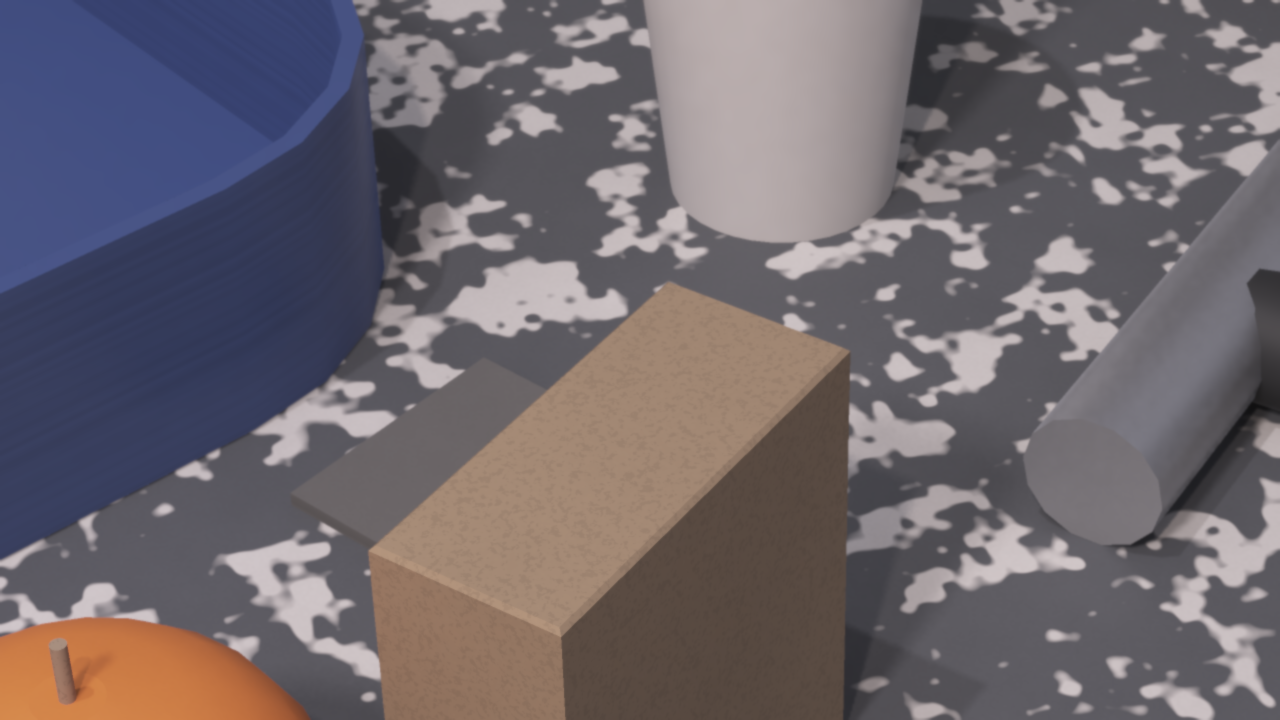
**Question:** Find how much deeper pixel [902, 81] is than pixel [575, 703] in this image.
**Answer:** around 19.2 cm

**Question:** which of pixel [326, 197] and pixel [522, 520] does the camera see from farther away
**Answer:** pixel [326, 197]

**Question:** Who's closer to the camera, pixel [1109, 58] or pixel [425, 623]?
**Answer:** pixel [425, 623]

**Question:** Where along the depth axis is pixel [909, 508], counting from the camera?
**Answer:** around 58.3 cm

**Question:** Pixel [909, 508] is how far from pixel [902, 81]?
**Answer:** around 10.0 cm

